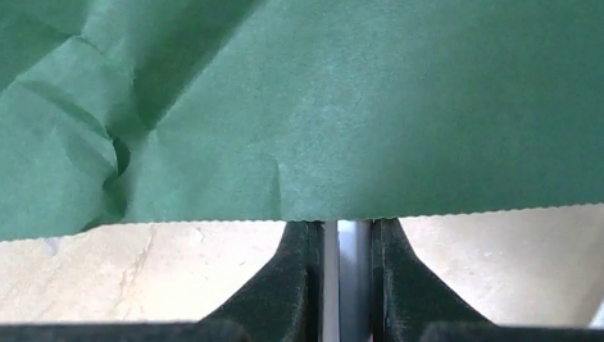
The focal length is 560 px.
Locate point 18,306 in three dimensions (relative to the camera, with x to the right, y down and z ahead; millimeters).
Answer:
(-156, 75, 321)

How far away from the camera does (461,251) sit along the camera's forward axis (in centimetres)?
24.1

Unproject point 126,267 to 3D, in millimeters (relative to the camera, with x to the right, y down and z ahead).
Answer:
(-90, 49, 295)

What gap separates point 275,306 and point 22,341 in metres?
0.050

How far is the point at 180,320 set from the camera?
290 mm

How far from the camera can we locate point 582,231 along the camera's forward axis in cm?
22.4

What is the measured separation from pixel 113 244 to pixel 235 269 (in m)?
0.067

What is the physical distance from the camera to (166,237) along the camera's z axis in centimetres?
28.4

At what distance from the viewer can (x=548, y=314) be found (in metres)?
0.235

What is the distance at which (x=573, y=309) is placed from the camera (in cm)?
23.1

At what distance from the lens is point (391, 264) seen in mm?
101

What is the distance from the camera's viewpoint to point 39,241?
308mm

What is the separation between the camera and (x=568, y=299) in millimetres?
231

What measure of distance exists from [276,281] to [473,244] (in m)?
0.165

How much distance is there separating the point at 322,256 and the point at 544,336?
7.7 cm

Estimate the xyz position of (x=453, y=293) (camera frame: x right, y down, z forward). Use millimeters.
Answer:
(24, 20, 87)
